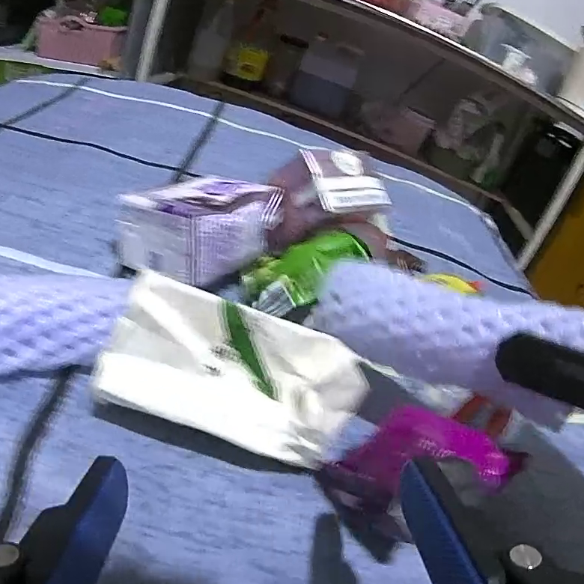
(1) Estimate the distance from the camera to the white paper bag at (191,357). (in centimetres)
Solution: 15.0 centimetres
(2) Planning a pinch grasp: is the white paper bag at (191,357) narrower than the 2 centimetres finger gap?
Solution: no
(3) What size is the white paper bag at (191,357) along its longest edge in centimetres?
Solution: 8.5 centimetres
